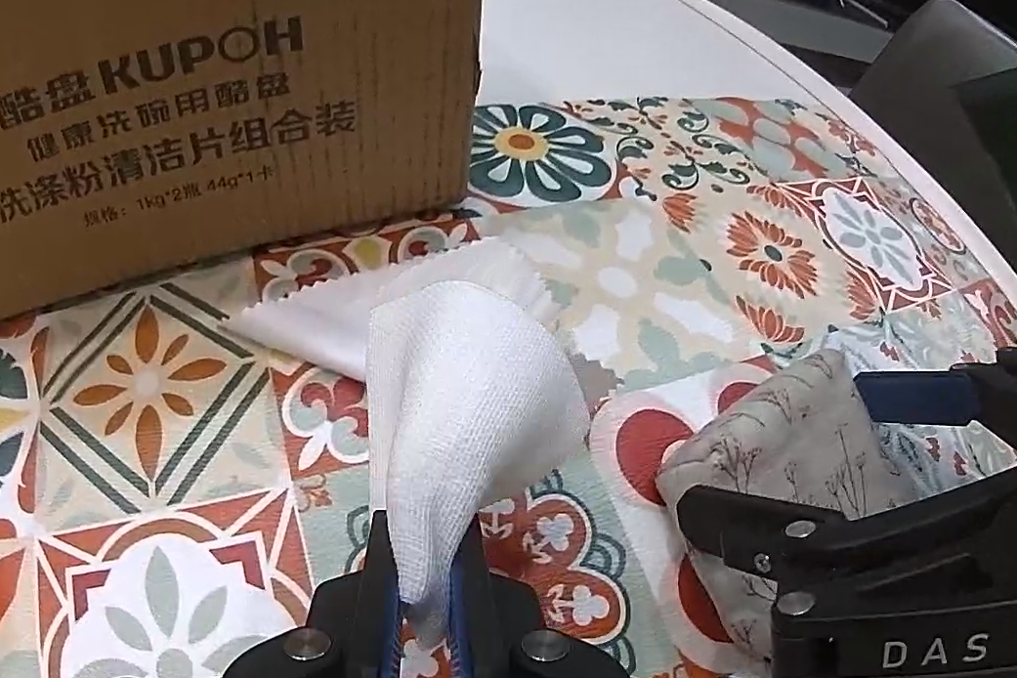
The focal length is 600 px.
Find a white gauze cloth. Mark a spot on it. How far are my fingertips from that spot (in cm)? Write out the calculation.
Where the fingertips would meet: pixel (423, 534), depth ≈ 13.1 cm
White gauze cloth: pixel (477, 407), depth ≈ 11.4 cm
Ahead = object depth - fingertip depth = 11.4 - 13.1 = -1.7 cm
Right of the fingertips ≈ 1.0 cm
Down from the fingertips ≈ -2.9 cm
Total distance = √(ahead² + right² + down²) = √((-1.7)² + 1.0² + (-2.9)²) = 3.5 cm
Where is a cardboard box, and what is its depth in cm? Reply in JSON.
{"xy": [140, 72], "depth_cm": 15.2}
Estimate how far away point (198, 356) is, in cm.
20.3
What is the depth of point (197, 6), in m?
0.142
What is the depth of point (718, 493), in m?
0.138
